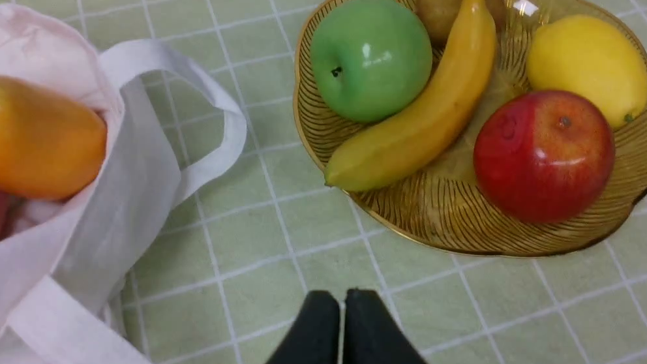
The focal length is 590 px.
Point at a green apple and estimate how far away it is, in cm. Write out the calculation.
Location: (371, 59)
Endpoints: (344, 2), (396, 112)
Size in the image = sqrt((396 - 344)**2 + (112 - 2)**2) = 122 px
Physical size ~ 7.7 cm
Depth = focal length * physical size / size in the image = 590 * 7.7 / 122 = 37.2 cm
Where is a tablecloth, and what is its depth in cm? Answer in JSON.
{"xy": [276, 226], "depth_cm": 37.8}
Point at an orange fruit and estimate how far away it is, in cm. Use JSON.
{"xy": [17, 137], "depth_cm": 28.5}
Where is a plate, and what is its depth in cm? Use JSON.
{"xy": [498, 246], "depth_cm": 36.2}
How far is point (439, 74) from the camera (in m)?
0.396
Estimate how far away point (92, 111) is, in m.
0.344
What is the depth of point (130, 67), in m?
0.300
